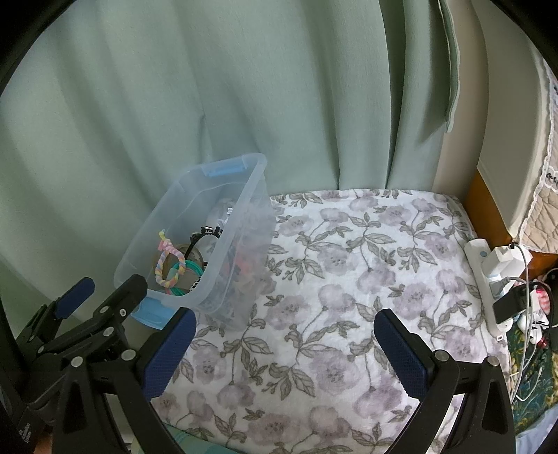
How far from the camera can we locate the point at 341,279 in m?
0.353

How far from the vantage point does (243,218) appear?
286 mm

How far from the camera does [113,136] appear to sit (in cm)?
29.8

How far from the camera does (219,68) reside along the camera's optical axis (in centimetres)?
25.9

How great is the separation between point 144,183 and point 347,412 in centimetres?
58.2

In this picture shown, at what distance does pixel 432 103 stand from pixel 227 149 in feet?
1.409

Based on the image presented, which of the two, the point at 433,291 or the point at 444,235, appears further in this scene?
the point at 444,235

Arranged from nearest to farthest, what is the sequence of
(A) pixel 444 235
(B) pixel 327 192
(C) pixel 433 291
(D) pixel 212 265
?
(D) pixel 212 265 → (C) pixel 433 291 → (A) pixel 444 235 → (B) pixel 327 192

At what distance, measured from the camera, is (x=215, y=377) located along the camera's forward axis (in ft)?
0.962

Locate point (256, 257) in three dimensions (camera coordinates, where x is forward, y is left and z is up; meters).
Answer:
(0.372, 0.043, -0.022)

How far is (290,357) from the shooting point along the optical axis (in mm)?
293

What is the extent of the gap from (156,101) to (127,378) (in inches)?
17.63

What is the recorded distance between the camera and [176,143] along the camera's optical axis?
0.377 metres

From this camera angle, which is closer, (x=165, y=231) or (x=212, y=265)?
(x=212, y=265)

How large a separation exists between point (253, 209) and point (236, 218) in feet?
0.222

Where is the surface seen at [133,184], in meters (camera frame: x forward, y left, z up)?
(0.380, 0.327, 0.133)

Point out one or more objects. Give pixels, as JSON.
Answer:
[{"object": "power strip", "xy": [488, 279]}]

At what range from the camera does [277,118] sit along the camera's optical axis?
347 millimetres
